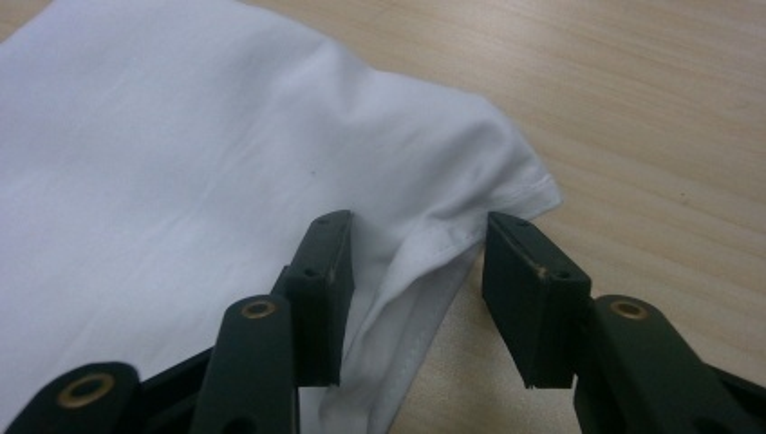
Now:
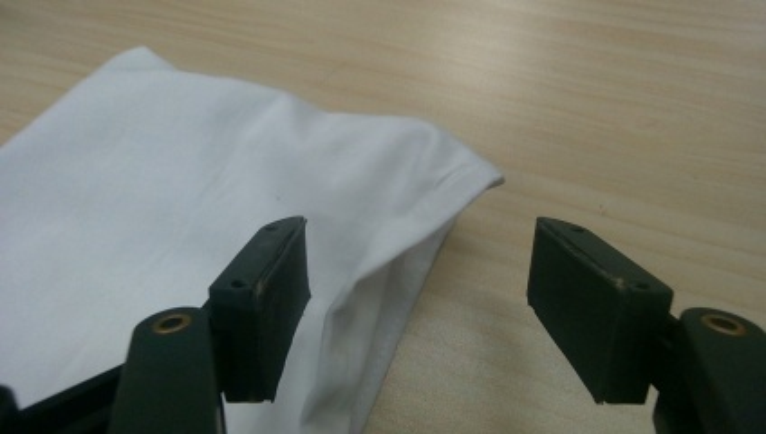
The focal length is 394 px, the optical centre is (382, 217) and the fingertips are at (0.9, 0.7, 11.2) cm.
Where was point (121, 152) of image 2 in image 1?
[129, 87]
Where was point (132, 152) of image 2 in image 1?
[142, 89]
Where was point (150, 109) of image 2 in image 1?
[166, 38]
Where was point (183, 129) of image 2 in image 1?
[205, 68]
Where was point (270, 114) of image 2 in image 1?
[311, 65]
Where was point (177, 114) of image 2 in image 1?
[199, 49]
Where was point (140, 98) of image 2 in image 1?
[152, 22]
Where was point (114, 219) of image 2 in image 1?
[119, 168]
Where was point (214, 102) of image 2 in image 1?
[245, 38]
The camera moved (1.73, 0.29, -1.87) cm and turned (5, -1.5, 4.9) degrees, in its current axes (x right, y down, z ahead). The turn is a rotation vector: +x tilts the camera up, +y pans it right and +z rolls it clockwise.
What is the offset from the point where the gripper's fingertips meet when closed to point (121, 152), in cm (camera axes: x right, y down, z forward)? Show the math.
Match in image 1: (129, 87)
Lens distortion: small
With the camera's turn undone = (129, 87) rotated by (-5, 1.5, -4.9) degrees = (140, 146)
Disparity in x = 140 − 121 = 19 px
Pixels from centre = 140 − 382 = -242 px
Depth = (focal length × move right − pixels from centre × move ahead) / disparity = (394 × 1.73 − (-242) × (-1.87)) / 19 = (681.62 − 452.54) / 19 = 229.08 / 19 = 12.1 cm
Right of the camera = (x − centre x) × depth / focal length = (121 − 382) × 12.1 / 394 = -8.0 cm
Down from the camera = (y − centre y) × depth / focal length = (152 − 217) × 12.1 / 394 = -2.0 cm
From the fingertips = (right, down, depth) − fingertips = (-8.0, -2.0, 12.1) − (0.9, 0.7, 11.2) = (-8.9, -2.7, 0.9) cm
Between the fingers? no
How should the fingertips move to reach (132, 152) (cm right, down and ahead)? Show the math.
Match in image 1: (142, 89)
Lens distortion: small
With the camera's turn undone = (142, 89) rotated by (-5, 1.5, -4.9) degrees = (153, 147)
Disparity in x = 153 − 132 = 21 px
Pixels from centre = 153 − 382 = -229 px
Depth = (focal length × move right − pixels from centre × move ahead) / disparity = (394 × 1.73 − (-229) × (-1.87)) / 21 = (681.62 − 428.23) / 21 = 253.39 / 21 = 12.1 cm
Right of the camera = (x − centre x) × depth / focal length = (132 − 382) × 12.1 / 394 = -7.7 cm
Down from the camera = (y − centre y) × depth / focal length = (152 − 217) × 12.1 / 394 = -2.0 cm
From the fingertips = (right, down, depth) − fingertips = (-7.7, -2.0, 12.1) − (0.9, 0.7, 11.2) = (-8.6, -2.7, 0.9) cm
Between the fingers? no
